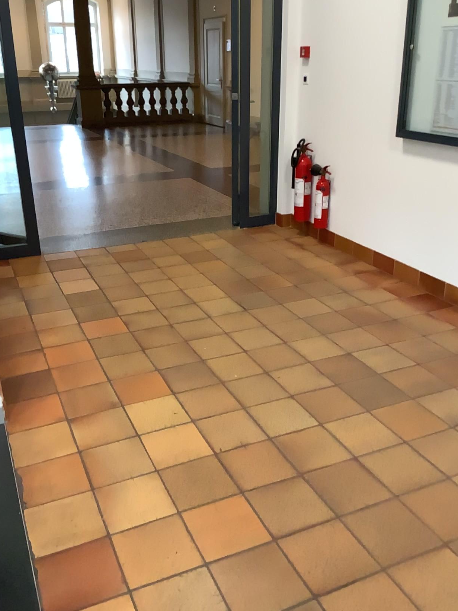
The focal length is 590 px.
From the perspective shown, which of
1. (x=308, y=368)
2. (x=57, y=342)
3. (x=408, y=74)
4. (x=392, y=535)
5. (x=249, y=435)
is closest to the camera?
(x=392, y=535)

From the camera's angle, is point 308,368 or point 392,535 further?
point 308,368

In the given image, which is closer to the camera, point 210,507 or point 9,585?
point 9,585

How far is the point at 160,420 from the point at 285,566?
3.07 feet

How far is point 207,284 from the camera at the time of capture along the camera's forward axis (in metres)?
4.14

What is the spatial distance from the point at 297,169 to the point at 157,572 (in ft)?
12.1

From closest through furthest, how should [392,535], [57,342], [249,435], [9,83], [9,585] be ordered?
[9,585]
[392,535]
[249,435]
[57,342]
[9,83]

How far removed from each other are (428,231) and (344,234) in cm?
95

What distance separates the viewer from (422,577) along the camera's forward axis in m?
1.87

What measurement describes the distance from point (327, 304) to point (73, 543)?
7.65 ft

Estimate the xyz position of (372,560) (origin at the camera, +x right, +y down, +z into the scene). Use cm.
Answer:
(46, 81, 193)

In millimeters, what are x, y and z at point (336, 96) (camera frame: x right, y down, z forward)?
(837, -1623, 4580)

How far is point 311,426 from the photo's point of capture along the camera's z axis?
2606mm

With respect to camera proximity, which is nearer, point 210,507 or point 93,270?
point 210,507

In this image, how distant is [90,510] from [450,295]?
2731 millimetres

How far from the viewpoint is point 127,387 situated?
114 inches

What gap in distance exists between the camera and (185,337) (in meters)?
3.40

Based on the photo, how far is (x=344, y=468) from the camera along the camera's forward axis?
2347 mm

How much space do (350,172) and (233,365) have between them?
219cm

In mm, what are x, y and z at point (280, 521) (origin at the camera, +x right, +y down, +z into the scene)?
(177, 743, 2081)

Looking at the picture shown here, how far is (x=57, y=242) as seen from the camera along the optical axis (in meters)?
4.91

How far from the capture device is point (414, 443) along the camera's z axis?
8.19 ft

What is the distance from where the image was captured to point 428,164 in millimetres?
3805
